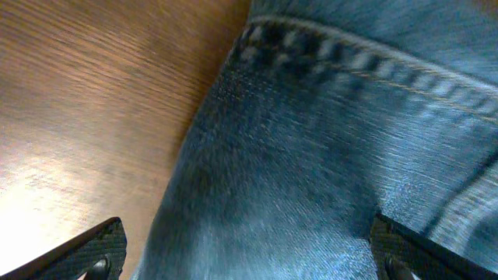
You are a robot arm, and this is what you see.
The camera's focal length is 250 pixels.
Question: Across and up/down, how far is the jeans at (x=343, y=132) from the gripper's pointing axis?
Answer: It's 3.6 centimetres right and 3.4 centimetres up.

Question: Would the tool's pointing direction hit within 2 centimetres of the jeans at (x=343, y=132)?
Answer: nope

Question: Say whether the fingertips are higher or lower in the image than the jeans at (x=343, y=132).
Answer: In the image, the fingertips appear lower than the jeans at (x=343, y=132).

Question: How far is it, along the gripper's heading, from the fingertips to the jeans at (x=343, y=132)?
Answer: About 1.4 centimetres, forward only.

